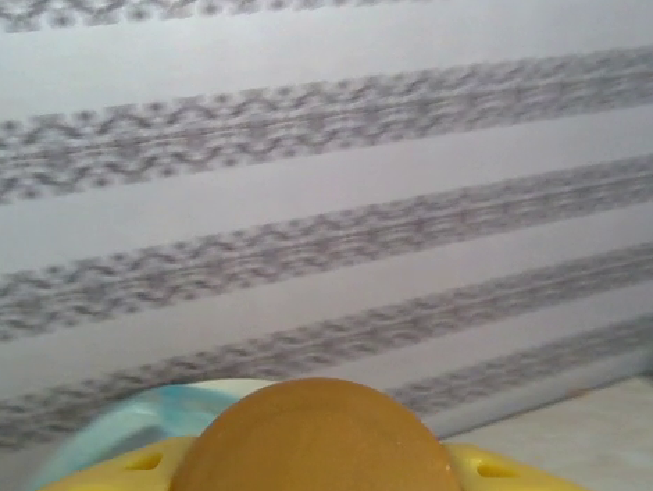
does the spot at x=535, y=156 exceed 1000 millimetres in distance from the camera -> No
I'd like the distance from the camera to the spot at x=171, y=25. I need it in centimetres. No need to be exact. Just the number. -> 46
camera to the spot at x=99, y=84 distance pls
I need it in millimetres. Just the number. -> 459
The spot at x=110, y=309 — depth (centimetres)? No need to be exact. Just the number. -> 54
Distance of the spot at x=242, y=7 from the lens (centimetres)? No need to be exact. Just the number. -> 48
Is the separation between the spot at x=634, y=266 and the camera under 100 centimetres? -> Yes
